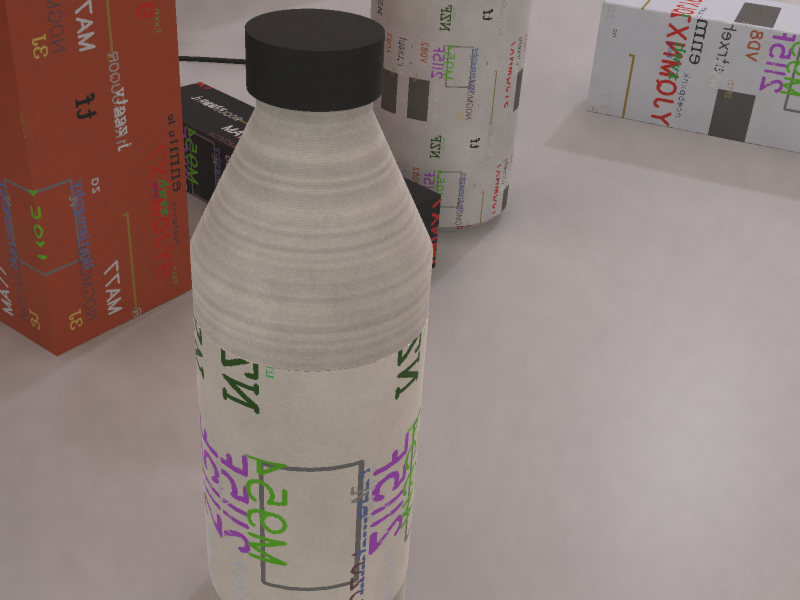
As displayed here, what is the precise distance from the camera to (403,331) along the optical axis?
23.8 centimetres

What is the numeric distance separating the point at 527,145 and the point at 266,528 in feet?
1.320

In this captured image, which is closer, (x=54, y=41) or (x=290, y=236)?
(x=290, y=236)

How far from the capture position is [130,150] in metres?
0.395

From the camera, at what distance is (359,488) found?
254 mm

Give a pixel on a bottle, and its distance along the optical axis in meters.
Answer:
(310, 326), 0.225 meters

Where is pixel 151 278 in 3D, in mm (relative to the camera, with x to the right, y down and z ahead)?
(-104, -9, 429)

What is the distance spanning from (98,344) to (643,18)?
1.291 ft

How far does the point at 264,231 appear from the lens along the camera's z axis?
0.727 feet

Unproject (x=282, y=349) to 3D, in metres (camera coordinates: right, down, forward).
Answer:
(-0.026, 0.011, 0.228)

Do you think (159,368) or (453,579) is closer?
(453,579)

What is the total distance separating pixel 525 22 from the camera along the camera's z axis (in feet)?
1.552

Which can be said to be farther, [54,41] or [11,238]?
[11,238]

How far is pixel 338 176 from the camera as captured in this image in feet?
0.722

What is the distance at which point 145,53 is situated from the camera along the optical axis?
384mm

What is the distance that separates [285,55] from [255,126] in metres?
0.021

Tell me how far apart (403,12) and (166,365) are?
18.8cm

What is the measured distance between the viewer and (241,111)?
1.743 ft
